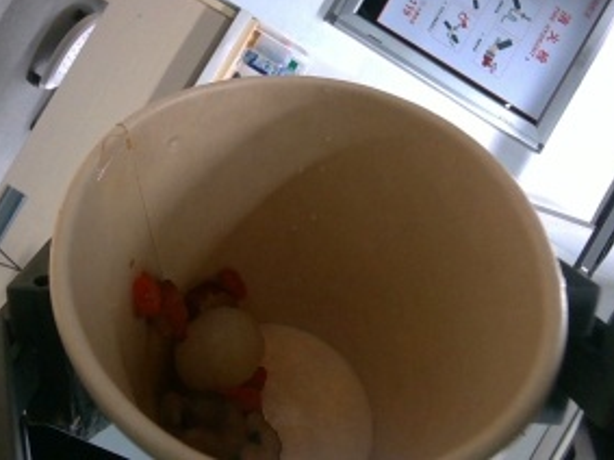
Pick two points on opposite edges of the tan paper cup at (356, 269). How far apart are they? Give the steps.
Physical size: about 7.4 cm
Endpoints: (50, 269), (558, 269)
Apparent size = 558 - 50 = 508 px
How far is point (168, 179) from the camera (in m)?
0.097
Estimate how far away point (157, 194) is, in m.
0.096
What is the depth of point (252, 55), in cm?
154.4
